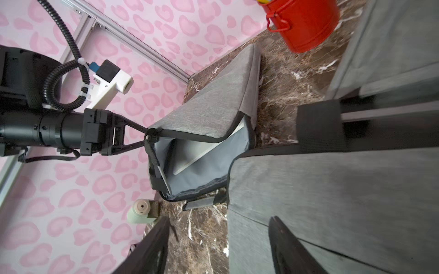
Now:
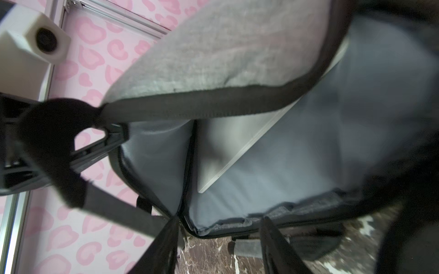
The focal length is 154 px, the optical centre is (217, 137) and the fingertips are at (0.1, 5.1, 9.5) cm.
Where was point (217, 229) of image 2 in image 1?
[180, 196]
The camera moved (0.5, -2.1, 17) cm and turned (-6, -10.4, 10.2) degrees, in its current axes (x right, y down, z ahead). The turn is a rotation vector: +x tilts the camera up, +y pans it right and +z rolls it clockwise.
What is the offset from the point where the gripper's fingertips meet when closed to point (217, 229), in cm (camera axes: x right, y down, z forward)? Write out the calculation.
Match in image 1: (180, 196)
Lens distortion: small
Corrected for the turn = (180, 196) rotated by (6, 10.4, -10.2) degrees = (218, 180)
Shift in y = 180 - 229 = -49 px
Pixels from centre = 180 - 137 = 43 px
Depth = (focal length · move down - pixels from centre · move ahead) / shift = (154 · (-2.1) - 43 · 17) / (-49) = (-323.4 - 731) / (-49) = -1054.4 / (-49) = 21.5 cm
Right of the camera ≈ 0.0 cm
Down from the camera ≈ 12.1 cm
From the fingertips = (right, down, depth) - fingertips = (0.0, 12.1, 21.5) - (0.1, 5.1, 9.5) = (-0.1, 7.0, 12.0) cm
Between the fingers? no
